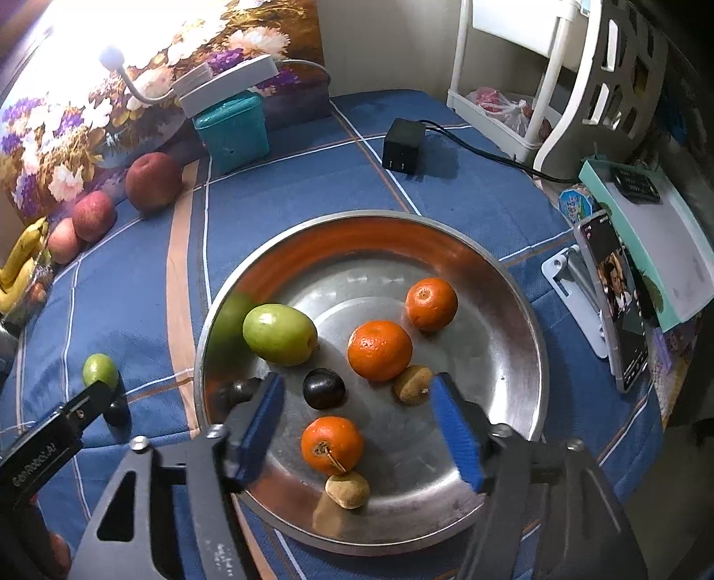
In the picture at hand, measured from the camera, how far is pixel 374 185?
10.28 inches

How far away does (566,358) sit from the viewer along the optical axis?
0.181 meters

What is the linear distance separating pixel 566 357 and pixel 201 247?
0.347m

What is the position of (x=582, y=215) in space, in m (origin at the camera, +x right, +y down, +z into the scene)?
(0.283, -0.115, 0.241)

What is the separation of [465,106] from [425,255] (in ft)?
1.313

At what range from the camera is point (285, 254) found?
0.197 metres

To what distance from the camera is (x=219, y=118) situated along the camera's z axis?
216mm

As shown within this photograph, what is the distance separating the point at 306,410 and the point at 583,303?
0.264 m

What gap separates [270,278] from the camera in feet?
0.642

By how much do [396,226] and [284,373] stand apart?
13.7 centimetres

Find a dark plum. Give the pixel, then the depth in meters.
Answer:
(324, 388), 0.159 meters

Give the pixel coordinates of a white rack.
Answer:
(535, 80)

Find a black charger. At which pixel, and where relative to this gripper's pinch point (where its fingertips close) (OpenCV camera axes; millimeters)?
(404, 145), offset (47, -199, 109)

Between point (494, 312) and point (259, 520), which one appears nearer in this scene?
point (259, 520)

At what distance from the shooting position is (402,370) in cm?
16.2

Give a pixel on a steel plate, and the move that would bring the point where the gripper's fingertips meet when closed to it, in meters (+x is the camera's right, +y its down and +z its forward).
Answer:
(512, 285), offset (0.111, -0.052, 0.043)

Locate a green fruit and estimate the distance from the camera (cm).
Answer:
(279, 333), 15.8 cm

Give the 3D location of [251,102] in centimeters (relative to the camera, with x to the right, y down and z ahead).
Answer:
(-11.5, -22.5, 22.2)

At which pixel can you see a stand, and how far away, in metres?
[579,303], 0.198 metres

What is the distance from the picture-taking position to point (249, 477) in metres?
0.063

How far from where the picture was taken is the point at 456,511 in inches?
4.76

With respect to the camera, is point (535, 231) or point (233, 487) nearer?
point (233, 487)
